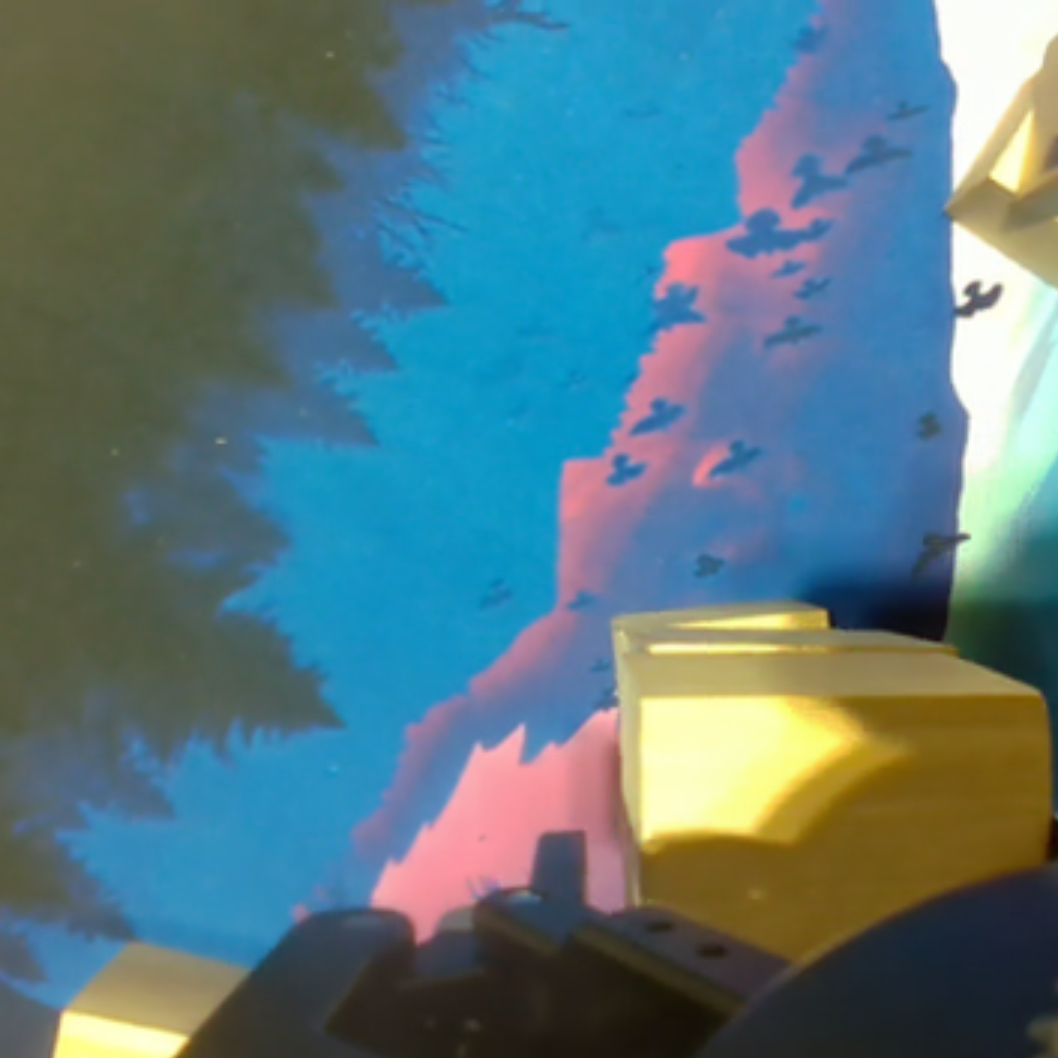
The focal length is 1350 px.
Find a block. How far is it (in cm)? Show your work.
Position in the image: (846, 765)
Opposite edges: (636, 804), (1050, 804)
Size in the image = 1050 - 636 = 414 px
True size ≈ 6.0 cm
Depth = focal length * true size / size in the image = 1350 * 6.0 / 414 = 19.6 cm
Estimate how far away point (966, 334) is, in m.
0.429
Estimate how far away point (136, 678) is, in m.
0.420
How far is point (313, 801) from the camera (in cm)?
42.2
